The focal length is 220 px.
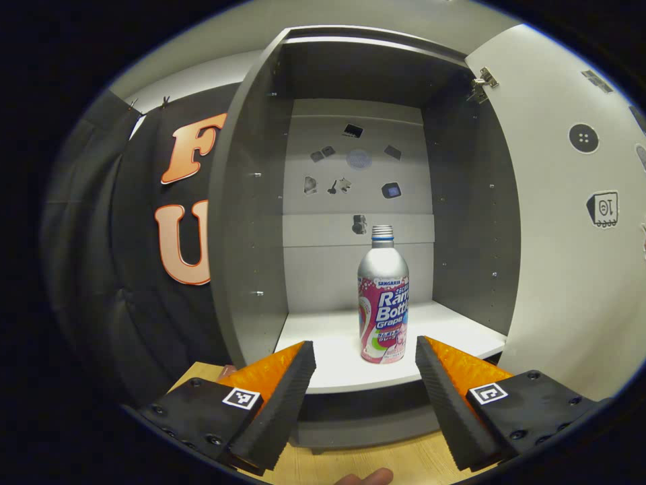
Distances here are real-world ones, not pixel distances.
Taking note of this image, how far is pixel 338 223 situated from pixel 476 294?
0.321 metres

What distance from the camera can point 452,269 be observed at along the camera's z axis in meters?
0.373

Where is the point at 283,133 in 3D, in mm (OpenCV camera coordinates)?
(-98, -275, 421)

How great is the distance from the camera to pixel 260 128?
0.255 metres

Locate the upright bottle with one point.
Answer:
(384,296)

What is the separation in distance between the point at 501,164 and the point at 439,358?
309mm

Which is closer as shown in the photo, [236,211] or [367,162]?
[236,211]

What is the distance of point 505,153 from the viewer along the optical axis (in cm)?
19.7

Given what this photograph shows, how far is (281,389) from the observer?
0.081 metres

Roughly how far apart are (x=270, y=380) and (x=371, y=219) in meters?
0.424

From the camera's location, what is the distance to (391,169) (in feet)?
1.567

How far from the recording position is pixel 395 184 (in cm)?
47.7

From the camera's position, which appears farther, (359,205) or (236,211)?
(359,205)

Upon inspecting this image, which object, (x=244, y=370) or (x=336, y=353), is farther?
(x=336, y=353)

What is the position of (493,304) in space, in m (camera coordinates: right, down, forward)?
(0.258, 0.112, 0.241)

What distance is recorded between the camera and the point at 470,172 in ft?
0.983

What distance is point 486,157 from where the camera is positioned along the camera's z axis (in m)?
0.248

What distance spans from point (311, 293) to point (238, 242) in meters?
0.283
